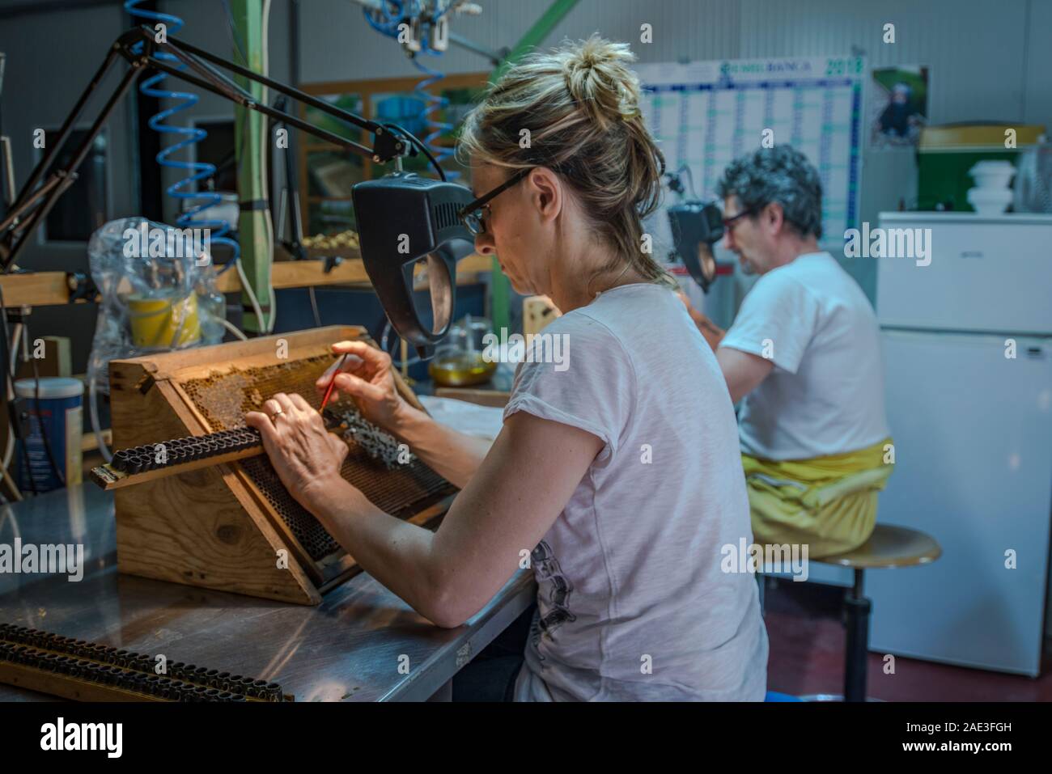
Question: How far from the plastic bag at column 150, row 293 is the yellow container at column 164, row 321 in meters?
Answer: 0.08 meters.

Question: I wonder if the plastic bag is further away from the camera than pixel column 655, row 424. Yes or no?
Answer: Yes.

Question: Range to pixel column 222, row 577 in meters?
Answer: 2.52 meters.

